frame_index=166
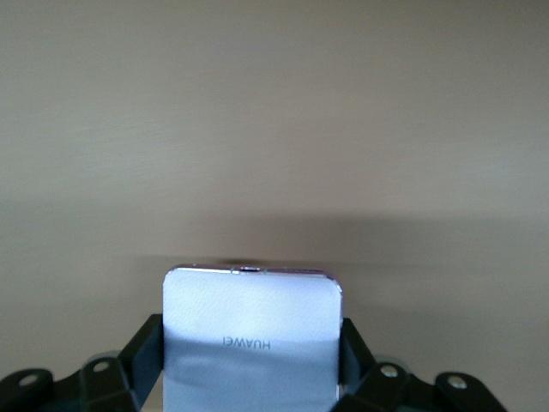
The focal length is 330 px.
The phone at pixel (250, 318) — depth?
About 13.6 centimetres.

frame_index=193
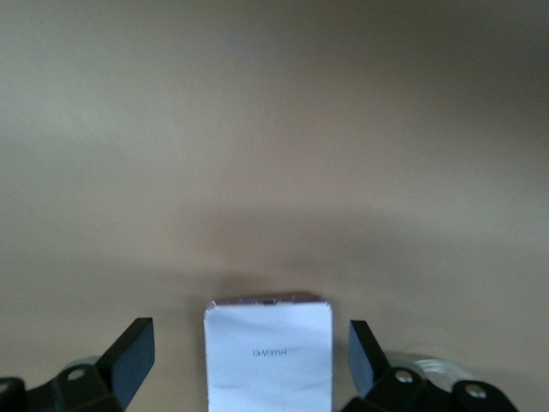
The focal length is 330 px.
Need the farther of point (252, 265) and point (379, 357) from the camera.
Point (252, 265).

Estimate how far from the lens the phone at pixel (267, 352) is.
About 19.2 centimetres.

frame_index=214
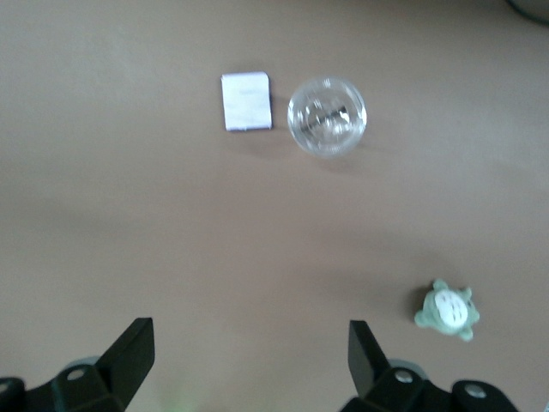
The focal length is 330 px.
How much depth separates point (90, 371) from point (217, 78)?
About 42.5 centimetres.

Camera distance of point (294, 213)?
About 58.3 centimetres.

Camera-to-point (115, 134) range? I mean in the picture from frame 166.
About 18.4 centimetres.

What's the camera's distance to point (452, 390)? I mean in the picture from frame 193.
About 9.8 centimetres.

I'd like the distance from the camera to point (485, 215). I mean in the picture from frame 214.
About 59.0 centimetres.

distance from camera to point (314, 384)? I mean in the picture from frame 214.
About 66.0 centimetres.

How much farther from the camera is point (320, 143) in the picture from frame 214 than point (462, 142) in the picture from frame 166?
23.9 centimetres.

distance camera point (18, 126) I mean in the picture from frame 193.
About 18.0 centimetres.

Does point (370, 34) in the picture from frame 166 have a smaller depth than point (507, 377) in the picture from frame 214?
Yes.

